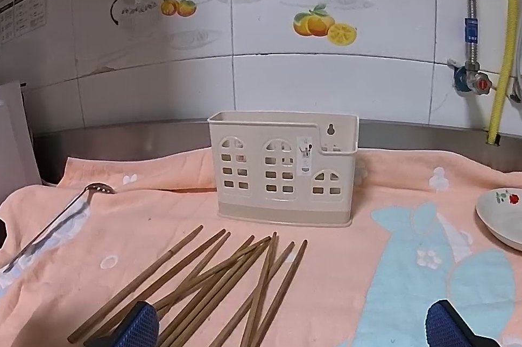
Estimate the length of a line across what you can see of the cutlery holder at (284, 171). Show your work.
True size ≈ 19.0 cm
Edge pixels: (213, 166), (354, 171)
Size in pixels = sqrt((354 - 213)^2 + (171 - 166)^2) = 141 px
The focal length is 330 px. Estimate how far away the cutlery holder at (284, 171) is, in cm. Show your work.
Distance = focal length * true size / size in pixels = 330 * 19.0 / 141 = 44.5 cm
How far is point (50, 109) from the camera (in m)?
0.559
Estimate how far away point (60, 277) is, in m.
0.341
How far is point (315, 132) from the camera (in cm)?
39.1
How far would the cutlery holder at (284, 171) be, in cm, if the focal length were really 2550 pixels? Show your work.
Distance = focal length * true size / size in pixels = 2550 * 19.0 / 141 = 343.6 cm
